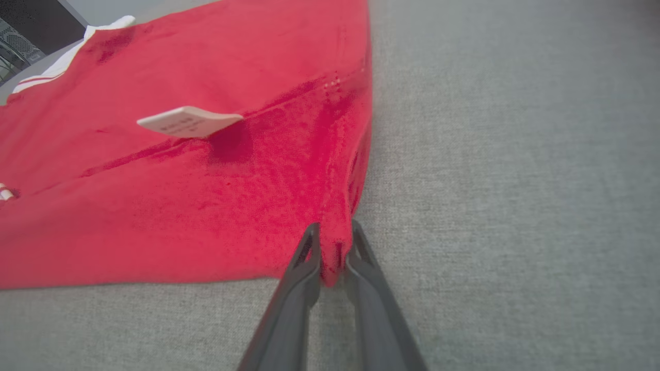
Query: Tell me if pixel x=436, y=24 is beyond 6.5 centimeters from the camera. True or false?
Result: True
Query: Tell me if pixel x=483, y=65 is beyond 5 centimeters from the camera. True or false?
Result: True
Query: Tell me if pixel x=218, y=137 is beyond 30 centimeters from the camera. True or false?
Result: False
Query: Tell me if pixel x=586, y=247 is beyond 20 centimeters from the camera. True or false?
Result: False
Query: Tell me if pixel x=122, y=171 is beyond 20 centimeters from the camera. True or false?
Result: False
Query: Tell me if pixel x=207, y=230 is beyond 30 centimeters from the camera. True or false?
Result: False
